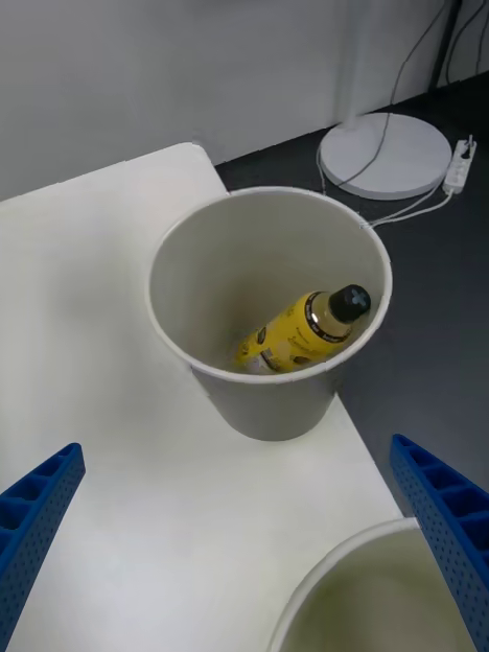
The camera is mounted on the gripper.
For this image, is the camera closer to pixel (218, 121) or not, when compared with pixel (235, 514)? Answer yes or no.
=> no
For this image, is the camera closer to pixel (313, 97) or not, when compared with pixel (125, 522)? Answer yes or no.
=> no
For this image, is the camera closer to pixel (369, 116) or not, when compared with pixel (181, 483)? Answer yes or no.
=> no
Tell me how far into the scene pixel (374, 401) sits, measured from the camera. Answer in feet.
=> 4.2
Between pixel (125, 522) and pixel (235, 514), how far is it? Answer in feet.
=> 0.4
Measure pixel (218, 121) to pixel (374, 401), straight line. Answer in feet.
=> 4.3
